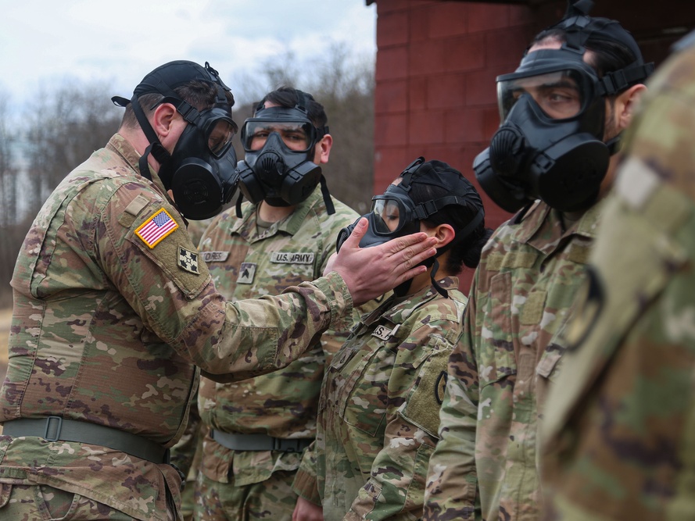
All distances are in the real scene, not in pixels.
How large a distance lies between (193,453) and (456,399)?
2.22 meters

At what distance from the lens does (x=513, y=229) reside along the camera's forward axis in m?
2.08

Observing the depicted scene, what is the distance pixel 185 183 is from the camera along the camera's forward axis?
2.95 metres

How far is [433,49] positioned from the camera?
5.71m

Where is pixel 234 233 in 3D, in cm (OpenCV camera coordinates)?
(-56, -13, 393)

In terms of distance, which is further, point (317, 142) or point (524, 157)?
point (317, 142)

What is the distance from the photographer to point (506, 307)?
1.97m

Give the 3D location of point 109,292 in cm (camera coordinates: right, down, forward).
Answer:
(-81, 11, 266)

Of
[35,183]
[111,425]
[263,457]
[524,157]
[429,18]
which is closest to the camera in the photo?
[524,157]

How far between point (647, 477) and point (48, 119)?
88.6 ft

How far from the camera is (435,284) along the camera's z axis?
2.85 meters

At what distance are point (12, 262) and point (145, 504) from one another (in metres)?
20.3

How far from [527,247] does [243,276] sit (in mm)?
1960

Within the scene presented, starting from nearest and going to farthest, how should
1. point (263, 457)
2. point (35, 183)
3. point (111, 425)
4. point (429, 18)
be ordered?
point (111, 425) → point (263, 457) → point (429, 18) → point (35, 183)

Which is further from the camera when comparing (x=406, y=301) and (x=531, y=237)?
(x=406, y=301)

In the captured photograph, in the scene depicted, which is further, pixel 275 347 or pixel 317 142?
pixel 317 142

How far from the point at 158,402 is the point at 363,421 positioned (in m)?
0.72

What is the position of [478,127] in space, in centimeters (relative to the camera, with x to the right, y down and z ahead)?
(91, -92, 545)

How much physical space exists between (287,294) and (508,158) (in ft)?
3.98

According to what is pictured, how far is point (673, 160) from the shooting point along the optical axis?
820 mm

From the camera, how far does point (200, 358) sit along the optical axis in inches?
104

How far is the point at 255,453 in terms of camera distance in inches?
136

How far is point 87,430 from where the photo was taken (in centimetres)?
261
